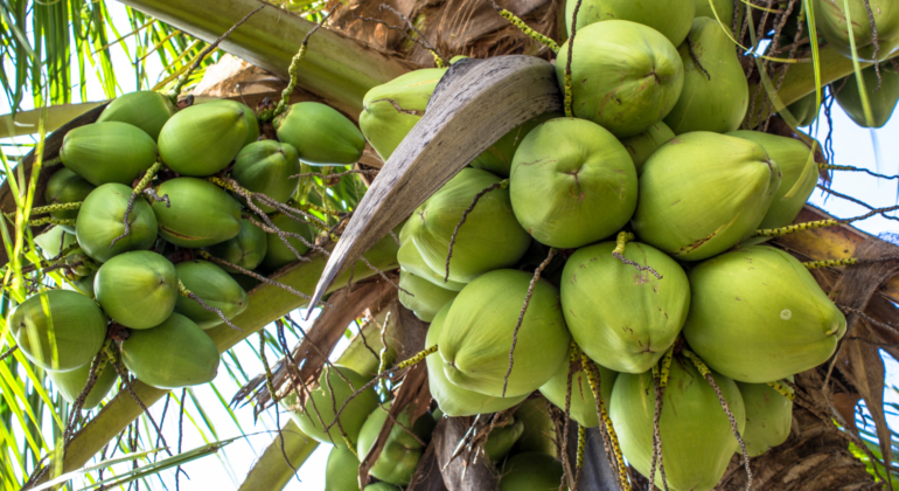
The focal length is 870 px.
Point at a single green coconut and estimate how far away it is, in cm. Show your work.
Position in the image: (760, 316)
Endpoints: (692, 295), (838, 339)
Size in the image = √((838 − 692)² + (339 − 295)²) = 152 px
Physical size ≈ 21.7 cm
Distance = focal length × physical size / size in the image = 870 × 21.7 / 152 = 124.2 cm
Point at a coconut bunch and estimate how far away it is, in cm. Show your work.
Position in the image: (171, 235)
Endpoints: (41, 365), (297, 105)
Size in the image = √((297 − 41)² + (365 − 105)²) = 365 px
Physical size ≈ 64.7 cm
Distance = focal length × physical size / size in the image = 870 × 64.7 / 365 = 154.2 cm
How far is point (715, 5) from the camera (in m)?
1.569
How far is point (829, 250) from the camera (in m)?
1.478
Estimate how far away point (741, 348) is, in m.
1.238
